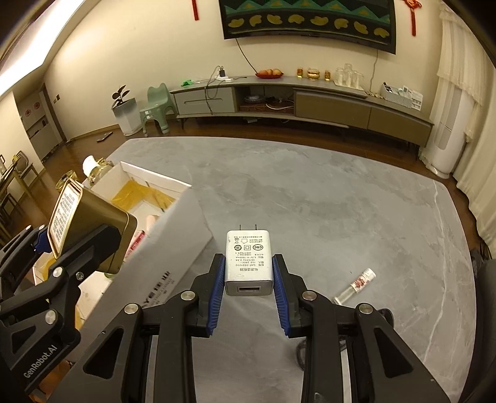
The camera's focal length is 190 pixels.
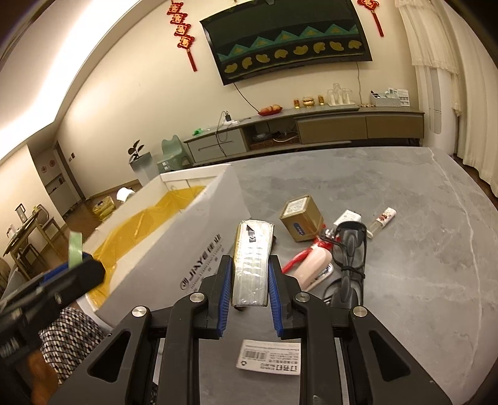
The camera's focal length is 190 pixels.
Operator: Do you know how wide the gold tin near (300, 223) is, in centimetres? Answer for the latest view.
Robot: 6 centimetres
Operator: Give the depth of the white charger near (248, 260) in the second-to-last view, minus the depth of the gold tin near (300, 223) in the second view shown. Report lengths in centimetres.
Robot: -16 centimetres
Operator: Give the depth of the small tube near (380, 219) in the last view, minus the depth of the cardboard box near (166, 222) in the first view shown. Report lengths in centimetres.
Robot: 5 centimetres
